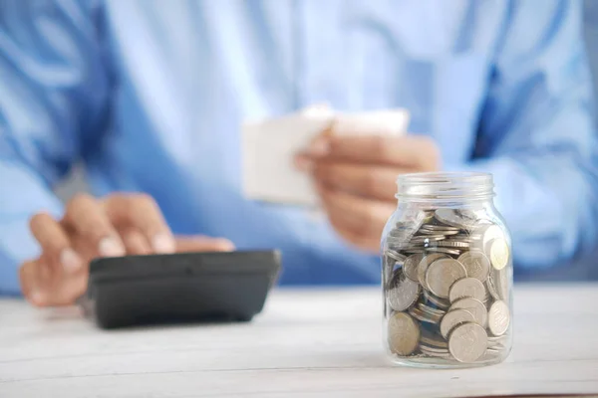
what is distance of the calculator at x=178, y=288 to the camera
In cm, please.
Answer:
79.0 cm.
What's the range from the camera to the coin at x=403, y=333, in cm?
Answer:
66.4 cm.
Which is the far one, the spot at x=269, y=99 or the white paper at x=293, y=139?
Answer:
The spot at x=269, y=99.
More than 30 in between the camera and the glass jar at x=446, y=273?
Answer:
No.
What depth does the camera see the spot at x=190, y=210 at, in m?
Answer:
1.245 m.
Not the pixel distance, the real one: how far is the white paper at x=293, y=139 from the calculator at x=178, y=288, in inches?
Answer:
12.0 in.
